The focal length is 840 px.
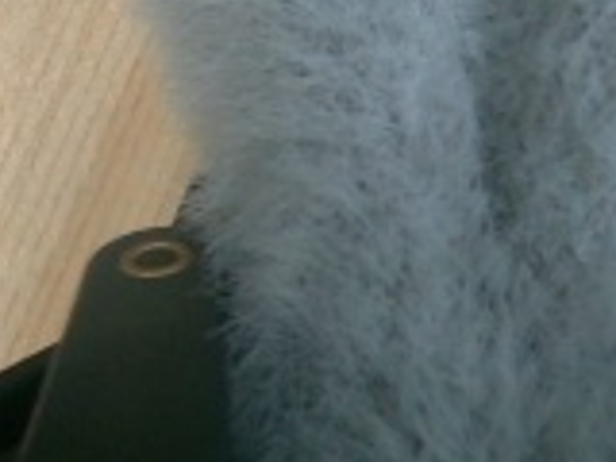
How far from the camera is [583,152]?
0.263 ft

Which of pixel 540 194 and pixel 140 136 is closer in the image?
pixel 540 194

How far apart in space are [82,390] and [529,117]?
0.160ft

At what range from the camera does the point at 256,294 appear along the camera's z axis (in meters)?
0.08

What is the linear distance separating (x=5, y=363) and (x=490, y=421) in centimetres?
6.2

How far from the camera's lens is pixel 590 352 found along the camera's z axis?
74 millimetres

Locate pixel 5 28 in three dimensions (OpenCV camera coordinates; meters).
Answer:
(-0.038, -0.026, 0.107)

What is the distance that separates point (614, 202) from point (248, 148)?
37 mm

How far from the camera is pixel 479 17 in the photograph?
0.09 meters

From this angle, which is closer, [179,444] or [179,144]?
[179,444]

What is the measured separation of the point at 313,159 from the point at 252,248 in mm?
10

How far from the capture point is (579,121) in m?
0.08

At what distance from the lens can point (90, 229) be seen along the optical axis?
10.9 cm

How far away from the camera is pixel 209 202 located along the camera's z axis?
0.09 meters

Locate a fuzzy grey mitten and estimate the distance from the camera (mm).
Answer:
(475, 67), 87 mm

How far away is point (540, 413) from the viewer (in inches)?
2.86

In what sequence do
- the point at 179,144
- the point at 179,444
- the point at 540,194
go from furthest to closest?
the point at 179,144
the point at 540,194
the point at 179,444

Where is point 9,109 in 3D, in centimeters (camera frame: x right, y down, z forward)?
(-3.7, -1.5, 10.7)
